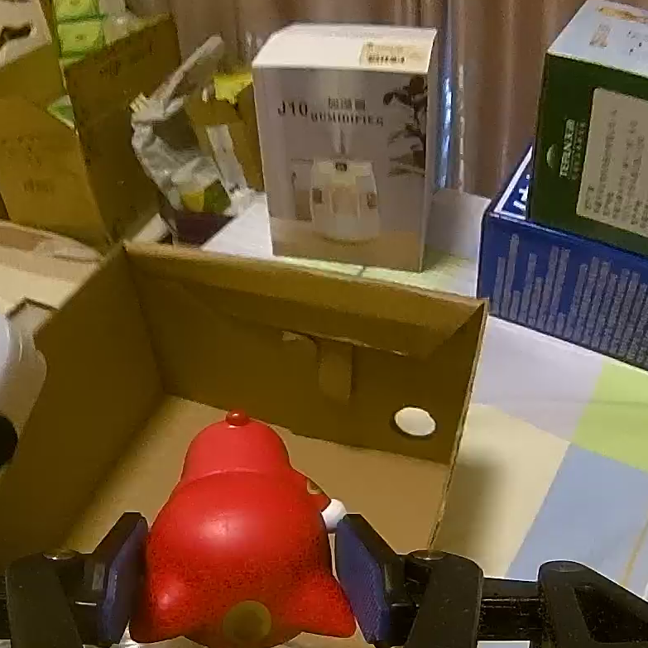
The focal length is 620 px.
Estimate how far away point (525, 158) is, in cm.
46.1
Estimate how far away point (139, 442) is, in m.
0.413
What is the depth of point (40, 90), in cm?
121.4
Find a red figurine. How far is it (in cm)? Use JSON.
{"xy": [235, 552], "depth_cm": 11.7}
